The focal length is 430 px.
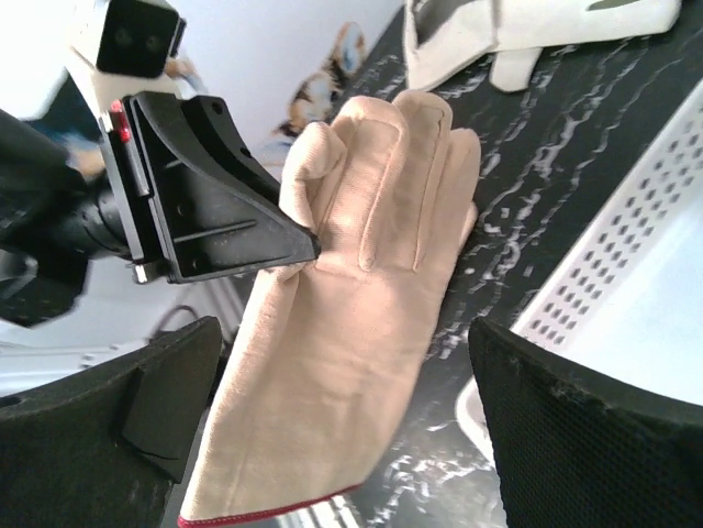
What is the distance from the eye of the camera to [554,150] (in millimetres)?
419

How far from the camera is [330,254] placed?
0.216 metres

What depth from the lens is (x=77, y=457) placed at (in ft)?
0.231

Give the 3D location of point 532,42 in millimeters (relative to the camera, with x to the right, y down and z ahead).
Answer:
(198, -249, 469)

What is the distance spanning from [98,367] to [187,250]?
140 mm

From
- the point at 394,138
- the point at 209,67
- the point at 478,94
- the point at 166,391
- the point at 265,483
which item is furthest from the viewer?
the point at 209,67

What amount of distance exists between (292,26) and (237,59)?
0.103 metres

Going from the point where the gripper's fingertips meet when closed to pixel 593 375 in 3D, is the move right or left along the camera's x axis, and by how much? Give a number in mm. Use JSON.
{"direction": "right", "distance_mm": 54}

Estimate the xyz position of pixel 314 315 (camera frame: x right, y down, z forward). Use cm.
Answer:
(-2.0, 2.5, 23.2)

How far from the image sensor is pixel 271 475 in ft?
0.761

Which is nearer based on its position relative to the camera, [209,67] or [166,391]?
[166,391]

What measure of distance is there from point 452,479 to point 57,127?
66.8 centimetres

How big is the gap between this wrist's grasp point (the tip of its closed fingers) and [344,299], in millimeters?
84

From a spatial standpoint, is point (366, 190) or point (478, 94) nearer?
point (366, 190)

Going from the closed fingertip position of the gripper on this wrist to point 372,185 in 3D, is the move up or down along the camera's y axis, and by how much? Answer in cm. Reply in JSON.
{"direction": "up", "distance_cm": 5.9}

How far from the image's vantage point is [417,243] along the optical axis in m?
0.234

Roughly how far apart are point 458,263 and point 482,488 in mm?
210

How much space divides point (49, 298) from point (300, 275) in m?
0.202

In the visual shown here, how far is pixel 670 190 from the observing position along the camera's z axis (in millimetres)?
307

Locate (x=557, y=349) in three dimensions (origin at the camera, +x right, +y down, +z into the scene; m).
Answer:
(0.163, 0.064, 0.340)

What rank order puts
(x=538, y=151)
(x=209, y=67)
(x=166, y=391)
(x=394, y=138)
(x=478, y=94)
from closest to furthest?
(x=166, y=391) < (x=394, y=138) < (x=538, y=151) < (x=478, y=94) < (x=209, y=67)

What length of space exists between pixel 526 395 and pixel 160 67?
0.837 ft

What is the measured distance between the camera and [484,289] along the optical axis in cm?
41.8

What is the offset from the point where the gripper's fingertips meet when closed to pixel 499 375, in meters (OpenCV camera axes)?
(0.043, 0.010, -0.030)

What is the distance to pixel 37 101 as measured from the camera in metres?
0.573

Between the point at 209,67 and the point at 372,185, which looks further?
the point at 209,67

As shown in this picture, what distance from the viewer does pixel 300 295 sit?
0.225 metres
